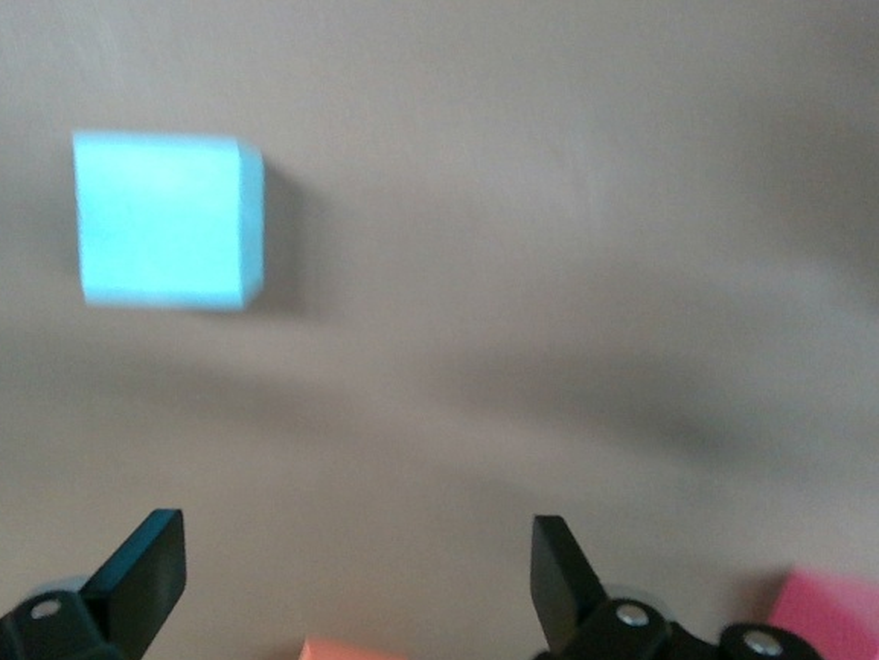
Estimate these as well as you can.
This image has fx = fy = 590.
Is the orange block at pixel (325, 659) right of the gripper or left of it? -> left
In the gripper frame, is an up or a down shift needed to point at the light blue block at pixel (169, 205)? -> up
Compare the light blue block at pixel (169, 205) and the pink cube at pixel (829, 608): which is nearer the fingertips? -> the light blue block
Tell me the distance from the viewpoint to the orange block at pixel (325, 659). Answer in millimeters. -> 318 mm
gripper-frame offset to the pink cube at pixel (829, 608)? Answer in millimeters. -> right: 240 mm, down: 103 mm and forward: 139 mm
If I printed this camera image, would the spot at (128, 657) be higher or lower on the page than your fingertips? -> lower
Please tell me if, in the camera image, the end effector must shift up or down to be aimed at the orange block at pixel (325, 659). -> down
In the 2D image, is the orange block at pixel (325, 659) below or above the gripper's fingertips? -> below
